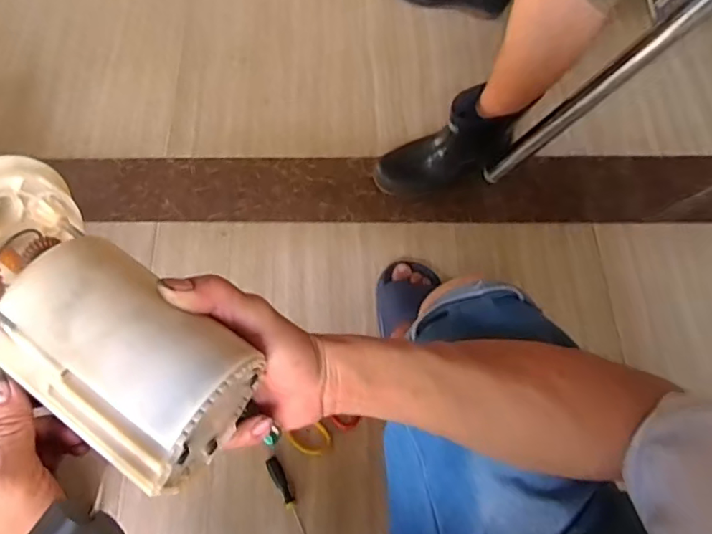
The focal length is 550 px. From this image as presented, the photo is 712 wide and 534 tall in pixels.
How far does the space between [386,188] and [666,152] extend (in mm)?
536

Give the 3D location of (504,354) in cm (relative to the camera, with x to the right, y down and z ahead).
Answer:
(9.6, 5.9, 38.2)

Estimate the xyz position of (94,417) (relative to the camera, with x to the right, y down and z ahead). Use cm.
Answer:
(-13.4, 7.7, 26.0)

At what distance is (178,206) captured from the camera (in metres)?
0.99

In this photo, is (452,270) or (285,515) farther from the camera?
(452,270)

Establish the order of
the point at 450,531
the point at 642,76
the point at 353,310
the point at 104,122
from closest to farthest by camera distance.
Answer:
the point at 450,531 < the point at 353,310 < the point at 104,122 < the point at 642,76

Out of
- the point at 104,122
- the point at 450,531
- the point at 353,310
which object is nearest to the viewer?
the point at 450,531

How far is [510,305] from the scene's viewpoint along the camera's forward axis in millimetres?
440

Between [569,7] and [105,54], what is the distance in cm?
92.2

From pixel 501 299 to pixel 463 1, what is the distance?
1.00 metres

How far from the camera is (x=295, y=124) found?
111.1cm

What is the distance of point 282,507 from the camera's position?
0.77m

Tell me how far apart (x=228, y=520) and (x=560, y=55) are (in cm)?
80.4

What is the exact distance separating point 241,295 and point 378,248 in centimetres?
70.1

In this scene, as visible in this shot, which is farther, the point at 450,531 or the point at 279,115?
the point at 279,115

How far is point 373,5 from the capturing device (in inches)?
49.38

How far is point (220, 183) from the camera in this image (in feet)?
3.36

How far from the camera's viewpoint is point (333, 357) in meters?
0.35

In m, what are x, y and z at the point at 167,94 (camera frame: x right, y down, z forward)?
(-0.400, -0.364, 1.115)

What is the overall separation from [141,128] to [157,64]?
174mm

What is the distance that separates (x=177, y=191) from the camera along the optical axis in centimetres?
101.0

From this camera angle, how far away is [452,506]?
467 mm

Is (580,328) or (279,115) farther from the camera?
(279,115)
